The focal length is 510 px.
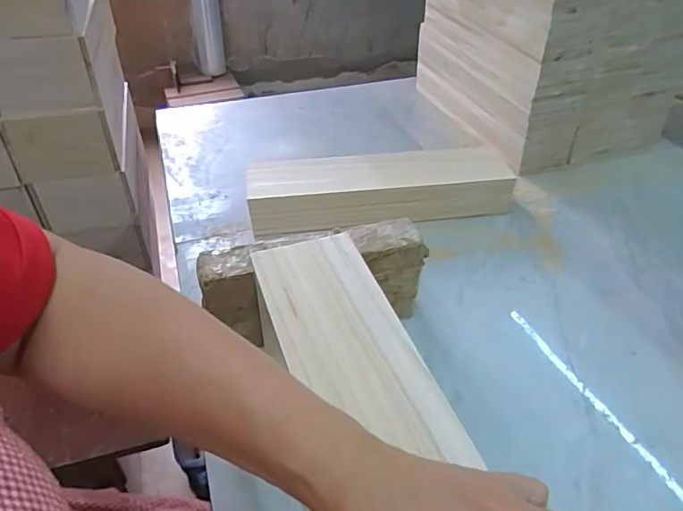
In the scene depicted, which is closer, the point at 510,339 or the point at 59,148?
the point at 510,339

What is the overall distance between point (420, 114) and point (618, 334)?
0.541 meters

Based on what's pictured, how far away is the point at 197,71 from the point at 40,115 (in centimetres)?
185.9

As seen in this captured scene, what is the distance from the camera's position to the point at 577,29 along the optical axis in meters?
0.652

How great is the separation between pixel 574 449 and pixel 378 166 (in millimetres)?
405

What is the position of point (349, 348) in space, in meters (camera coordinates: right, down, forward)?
(0.005, 0.065, 0.358)

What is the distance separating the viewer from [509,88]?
745mm

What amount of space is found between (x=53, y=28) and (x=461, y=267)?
0.553m

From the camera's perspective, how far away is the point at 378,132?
0.874 m

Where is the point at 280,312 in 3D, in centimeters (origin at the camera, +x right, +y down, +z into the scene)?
(-4.6, 4.2, 38.3)

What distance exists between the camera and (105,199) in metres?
0.724

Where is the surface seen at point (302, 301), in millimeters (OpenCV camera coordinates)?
(-30, 35, 393)

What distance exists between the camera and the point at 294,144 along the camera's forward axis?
0.843 metres

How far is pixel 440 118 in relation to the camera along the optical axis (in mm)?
914

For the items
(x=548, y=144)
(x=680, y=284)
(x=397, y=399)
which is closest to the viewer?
(x=397, y=399)

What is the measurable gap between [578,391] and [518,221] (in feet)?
0.884

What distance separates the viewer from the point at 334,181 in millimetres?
650

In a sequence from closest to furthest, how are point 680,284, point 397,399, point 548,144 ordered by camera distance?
point 397,399, point 680,284, point 548,144

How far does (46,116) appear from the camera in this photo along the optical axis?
2.133 ft

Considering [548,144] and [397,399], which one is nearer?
[397,399]

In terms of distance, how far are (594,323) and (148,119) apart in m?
2.168

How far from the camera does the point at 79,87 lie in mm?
643

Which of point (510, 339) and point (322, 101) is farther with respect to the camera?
point (322, 101)
